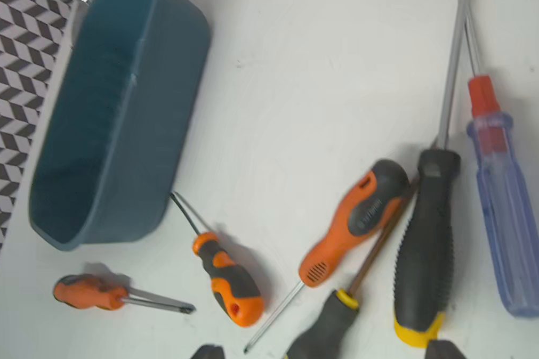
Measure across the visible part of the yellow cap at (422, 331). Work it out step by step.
True size ≈ 1.8 cm
Opposite edges: (398, 336), (439, 329)
Size in the image = √((439 − 398)² + (336 − 329)²) = 42 px
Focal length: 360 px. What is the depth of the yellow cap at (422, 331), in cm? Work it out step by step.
Distance = focal length × true size / size in the image = 360 × 1.8 / 42 = 15.4 cm
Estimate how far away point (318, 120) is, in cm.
24.4
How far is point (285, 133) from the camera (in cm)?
25.9
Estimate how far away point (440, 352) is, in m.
0.085
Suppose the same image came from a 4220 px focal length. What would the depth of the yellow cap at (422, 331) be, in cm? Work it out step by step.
Distance = focal length × true size / size in the image = 4220 × 1.8 / 42 = 180.9 cm
